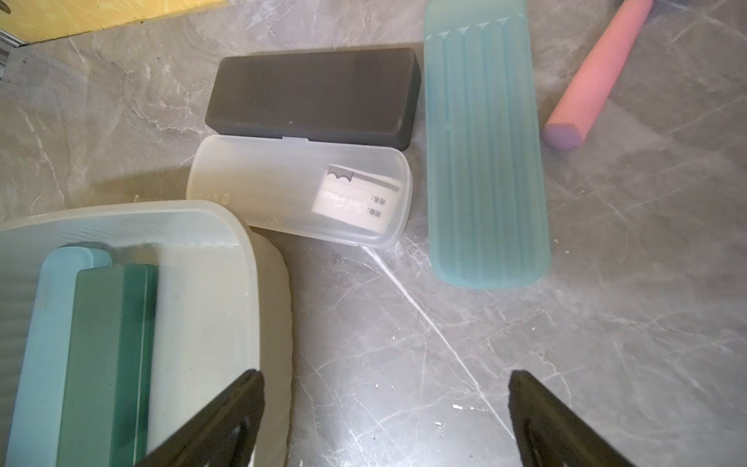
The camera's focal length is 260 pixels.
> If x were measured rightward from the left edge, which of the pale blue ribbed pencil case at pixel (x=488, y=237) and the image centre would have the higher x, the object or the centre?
The object.
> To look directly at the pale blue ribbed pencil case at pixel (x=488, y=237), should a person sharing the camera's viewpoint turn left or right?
Right.
